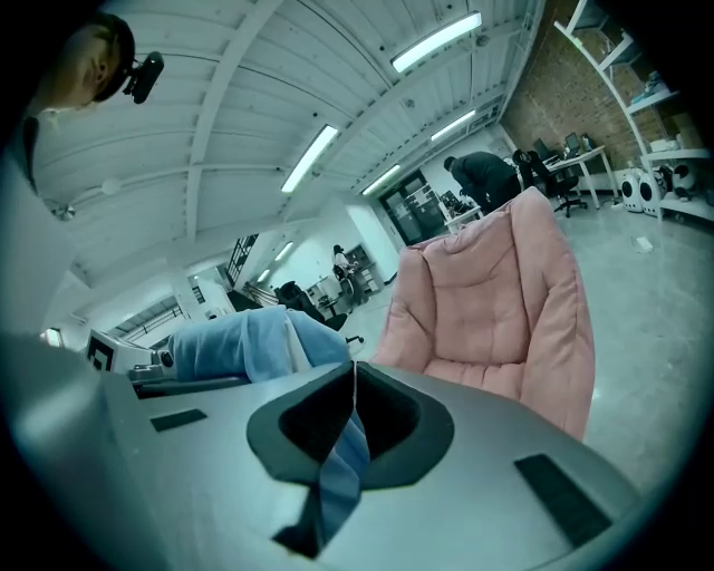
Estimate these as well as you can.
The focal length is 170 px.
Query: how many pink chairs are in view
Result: There's one pink chair.
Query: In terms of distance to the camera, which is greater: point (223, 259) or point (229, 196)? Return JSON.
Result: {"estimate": "point (223, 259)"}
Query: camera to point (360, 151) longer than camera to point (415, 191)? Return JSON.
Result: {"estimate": false}
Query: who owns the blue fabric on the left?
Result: Can't tell from the photo who owns it.
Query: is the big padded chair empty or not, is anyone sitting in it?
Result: No, nobody's in it.
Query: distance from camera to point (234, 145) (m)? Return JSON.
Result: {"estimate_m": 1.38}
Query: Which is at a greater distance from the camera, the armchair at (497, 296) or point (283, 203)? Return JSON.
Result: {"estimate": "point (283, 203)"}
